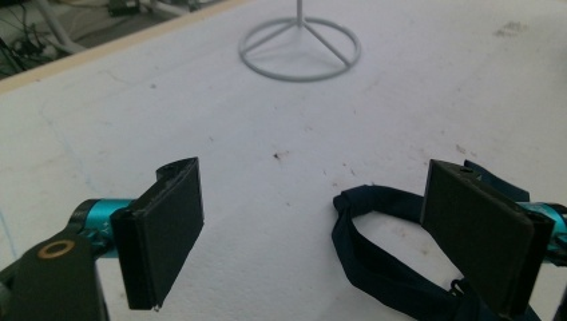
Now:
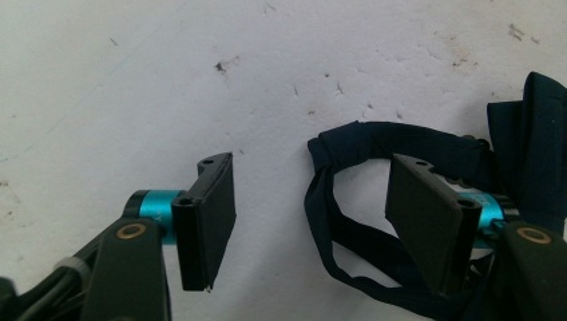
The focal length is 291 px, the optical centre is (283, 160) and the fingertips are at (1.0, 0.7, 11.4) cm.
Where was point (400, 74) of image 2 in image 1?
[391, 167]
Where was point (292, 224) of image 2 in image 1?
[321, 252]
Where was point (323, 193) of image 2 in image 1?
[346, 223]
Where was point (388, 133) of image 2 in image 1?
[386, 193]
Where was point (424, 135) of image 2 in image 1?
[409, 198]
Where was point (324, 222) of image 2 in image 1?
[347, 241]
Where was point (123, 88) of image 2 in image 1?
[213, 163]
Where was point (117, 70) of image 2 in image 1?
[210, 153]
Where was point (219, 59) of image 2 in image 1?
[276, 152]
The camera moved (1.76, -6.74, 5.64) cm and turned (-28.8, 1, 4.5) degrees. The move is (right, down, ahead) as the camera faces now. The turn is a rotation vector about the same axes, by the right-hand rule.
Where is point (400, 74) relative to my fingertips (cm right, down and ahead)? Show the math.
Match in image 1: (391, 167)
Lens distortion: small
With the camera's turn undone = (391, 167) rotated by (28.8, -1, -4.5) degrees = (393, 0)
Parallax in y = 0 − 74 = -74 px
Pixels from centre = 0 − 160 = -160 px
Depth = (focal length × move down − pixels from centre × move ahead) / parallax = (291 × (-6.74) − (-160) × 5.64) / (-74) = (-1961.34 − (-902.4)) / (-74) = -1058.94 / (-74) = 14.3 cm
Right of the camera = (x − centre x) × depth / focal length = (400 − 283) × 14.3 / 291 = 5.7 cm
Down from the camera = (y − centre y) × depth / focal length = (74 − 160) × 14.3 / 291 = -4.2 cm
Offset = (right, down, depth) − fingertips = (5.7, -4.2, 14.3) − (1.0, 0.7, 11.4) = (4.7, -4.9, 2.9) cm
Would closing now pinch that exact spot? no
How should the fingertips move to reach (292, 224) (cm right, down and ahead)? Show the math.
Match in image 1: (321, 252)
Lens distortion: small
With the camera's turn undone = (321, 252) rotated by (28.8, -1, -4.5) degrees = (316, 99)
Parallax in y = 99 − 224 = -125 px
Pixels from centre = 99 − 160 = -61 px
Depth = (focal length × move down − pixels from centre × move ahead) / parallax = (291 × (-6.74) − (-61) × 5.64) / (-125) = (-1961.34 − (-344.04)) / (-125) = -1617.3 / (-125) = 12.9 cm
Right of the camera = (x − centre x) × depth / focal length = (292 − 283) × 12.9 / 291 = 0.4 cm
Down from the camera = (y − centre y) × depth / focal length = (224 − 160) × 12.9 / 291 = 2.8 cm
Offset = (right, down, depth) − fingertips = (0.4, 2.8, 12.9) − (1.0, 0.7, 11.4) = (-0.6, 2.1, 1.5) cm
Would closing now pinch that exact spot? no
